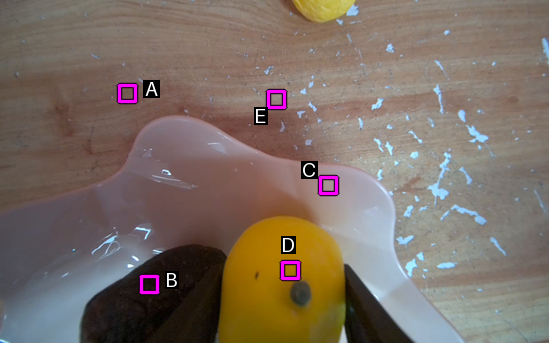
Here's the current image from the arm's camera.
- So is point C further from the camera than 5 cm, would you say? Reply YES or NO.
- YES
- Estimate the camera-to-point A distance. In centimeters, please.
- 15.4 cm
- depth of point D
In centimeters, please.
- 7.1 cm
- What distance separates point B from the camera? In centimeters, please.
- 8.7 cm
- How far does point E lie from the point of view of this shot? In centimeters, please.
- 15.8 cm
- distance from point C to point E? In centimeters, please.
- 8.9 cm
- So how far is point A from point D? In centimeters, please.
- 17.6 cm
